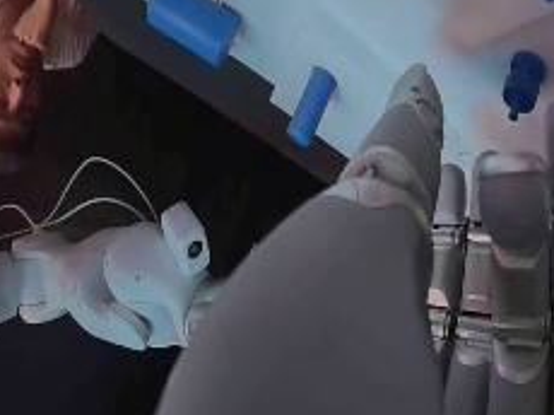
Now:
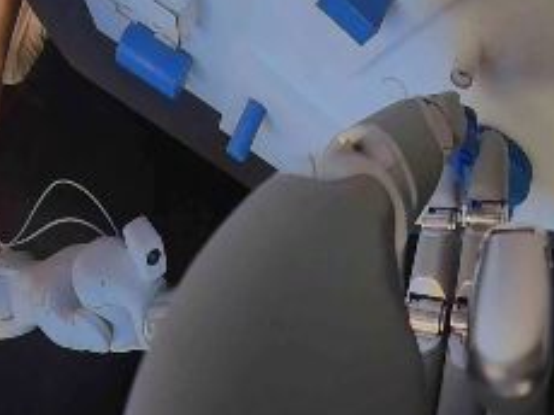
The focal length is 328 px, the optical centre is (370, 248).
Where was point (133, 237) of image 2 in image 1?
[172, 227]
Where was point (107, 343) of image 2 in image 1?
[143, 340]
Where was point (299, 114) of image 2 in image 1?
[382, 90]
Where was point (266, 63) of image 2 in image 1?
[343, 23]
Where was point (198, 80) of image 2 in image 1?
[247, 44]
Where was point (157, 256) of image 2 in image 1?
[199, 249]
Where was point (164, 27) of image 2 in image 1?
out of view
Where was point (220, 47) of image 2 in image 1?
[280, 1]
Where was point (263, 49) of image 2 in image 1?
[343, 2]
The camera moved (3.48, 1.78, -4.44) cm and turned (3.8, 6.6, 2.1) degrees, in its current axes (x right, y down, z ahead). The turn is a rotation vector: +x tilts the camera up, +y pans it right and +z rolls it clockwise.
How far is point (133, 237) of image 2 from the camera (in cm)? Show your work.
Same point in image 1: (172, 227)
Lens distortion: too large to triangulate
Depth ~ 29.5 cm
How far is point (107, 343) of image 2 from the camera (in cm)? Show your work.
Same point in image 1: (143, 340)
Lens distortion: too large to triangulate
Depth ~ 29.2 cm
